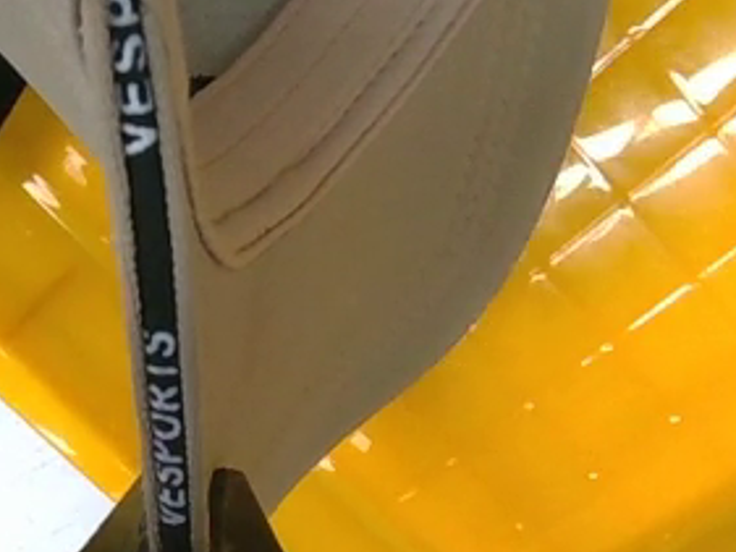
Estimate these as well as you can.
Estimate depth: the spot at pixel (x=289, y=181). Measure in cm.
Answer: approximately 14 centimeters
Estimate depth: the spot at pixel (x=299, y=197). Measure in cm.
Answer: approximately 14 centimeters
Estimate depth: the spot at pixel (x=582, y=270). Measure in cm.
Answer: approximately 27 centimeters
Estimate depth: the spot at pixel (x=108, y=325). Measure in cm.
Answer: approximately 25 centimeters
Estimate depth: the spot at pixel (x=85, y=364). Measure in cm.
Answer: approximately 24 centimeters
